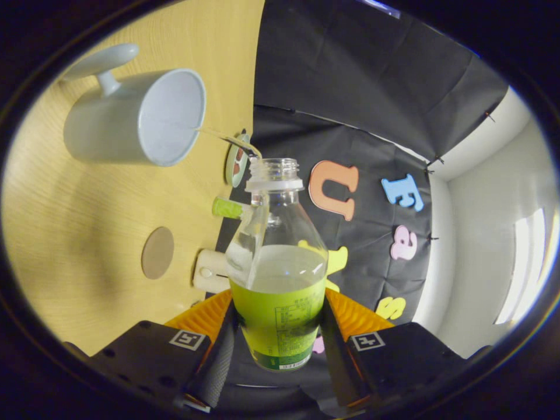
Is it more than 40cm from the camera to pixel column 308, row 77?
yes
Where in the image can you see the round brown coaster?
column 158, row 252
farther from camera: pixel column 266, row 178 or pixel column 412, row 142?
pixel column 412, row 142
